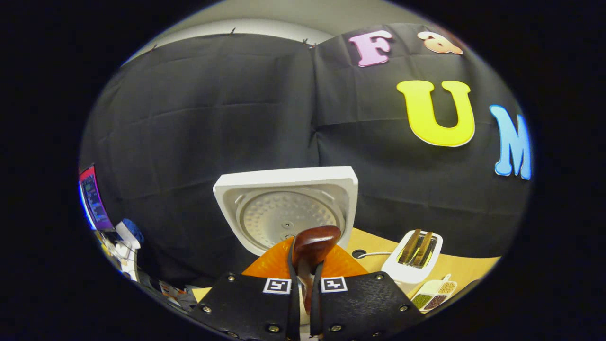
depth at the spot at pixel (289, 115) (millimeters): 765
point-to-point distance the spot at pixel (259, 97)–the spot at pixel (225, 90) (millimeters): 195
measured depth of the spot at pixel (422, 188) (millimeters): 438
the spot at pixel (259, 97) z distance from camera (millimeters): 688
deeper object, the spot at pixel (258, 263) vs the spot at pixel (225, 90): spot at pixel (225, 90)
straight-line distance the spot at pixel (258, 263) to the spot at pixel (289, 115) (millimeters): 804
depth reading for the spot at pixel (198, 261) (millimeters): 654
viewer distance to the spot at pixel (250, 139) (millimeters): 736
